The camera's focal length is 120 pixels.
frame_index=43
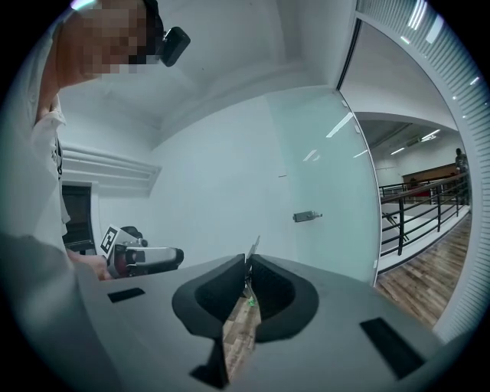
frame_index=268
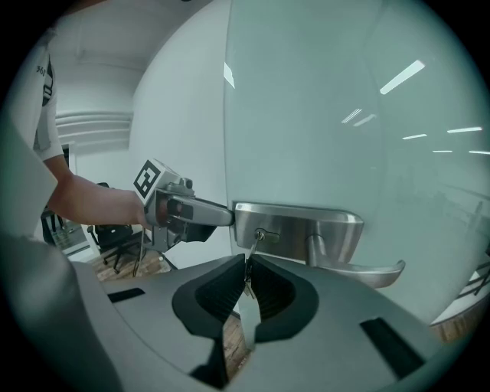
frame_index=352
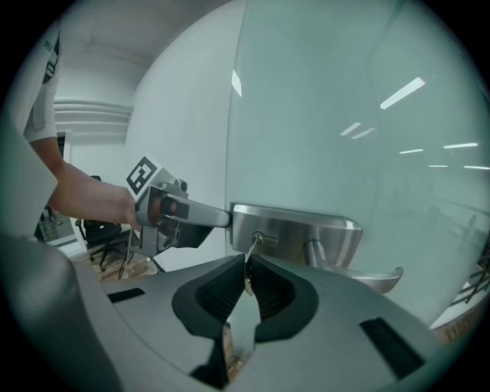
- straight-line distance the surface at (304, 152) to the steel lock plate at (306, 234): 10 centimeters
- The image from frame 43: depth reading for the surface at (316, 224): 87 centimeters
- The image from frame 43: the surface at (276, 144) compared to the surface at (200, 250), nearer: The surface at (276, 144)
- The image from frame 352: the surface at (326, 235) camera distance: 13 centimeters
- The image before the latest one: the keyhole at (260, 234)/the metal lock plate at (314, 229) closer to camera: The metal lock plate
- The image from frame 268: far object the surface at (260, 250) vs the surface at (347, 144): The surface at (260, 250)
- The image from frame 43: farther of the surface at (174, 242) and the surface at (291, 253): The surface at (174, 242)
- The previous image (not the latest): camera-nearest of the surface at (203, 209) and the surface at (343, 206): The surface at (343, 206)
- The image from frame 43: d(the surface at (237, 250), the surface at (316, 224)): 77 centimeters
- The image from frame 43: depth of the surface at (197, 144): 133 centimeters
